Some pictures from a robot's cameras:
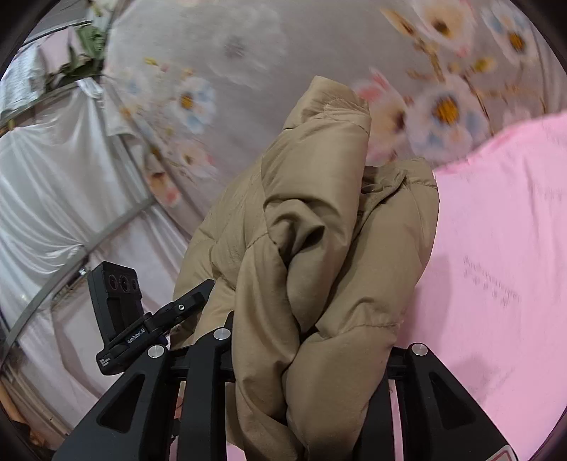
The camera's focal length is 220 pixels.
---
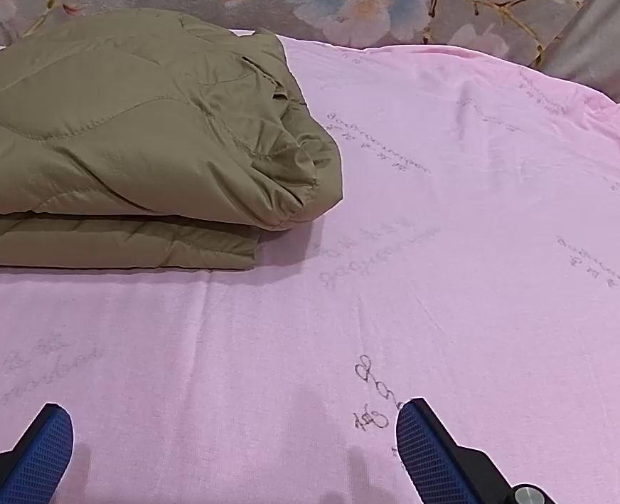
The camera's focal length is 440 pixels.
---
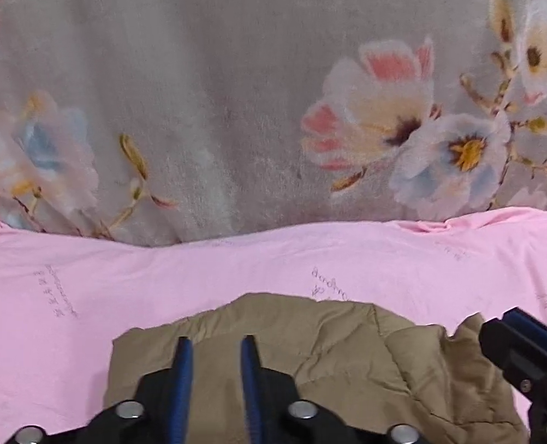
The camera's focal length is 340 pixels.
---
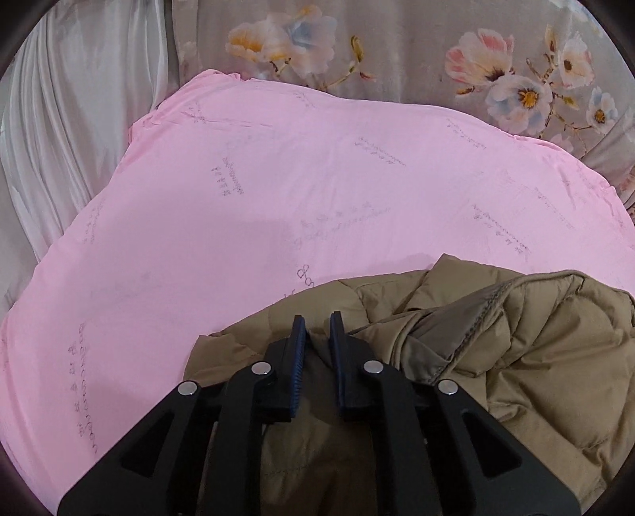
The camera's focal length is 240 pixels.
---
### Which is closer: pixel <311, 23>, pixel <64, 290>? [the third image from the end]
Pixel <64, 290>.

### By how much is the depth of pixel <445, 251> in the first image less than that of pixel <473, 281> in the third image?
124 mm.

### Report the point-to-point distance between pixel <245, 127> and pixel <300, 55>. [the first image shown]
235 mm.

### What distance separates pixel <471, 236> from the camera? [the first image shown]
249 mm.

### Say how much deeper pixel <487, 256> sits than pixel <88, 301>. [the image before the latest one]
103 mm.

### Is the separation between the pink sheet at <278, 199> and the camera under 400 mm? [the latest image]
Yes.

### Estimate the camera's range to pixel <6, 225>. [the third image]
421 mm.

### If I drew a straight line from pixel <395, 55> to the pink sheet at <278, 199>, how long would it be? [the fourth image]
478 mm.

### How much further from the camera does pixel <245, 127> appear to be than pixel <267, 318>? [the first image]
435 mm.

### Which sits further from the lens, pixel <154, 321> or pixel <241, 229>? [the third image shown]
Pixel <241, 229>.

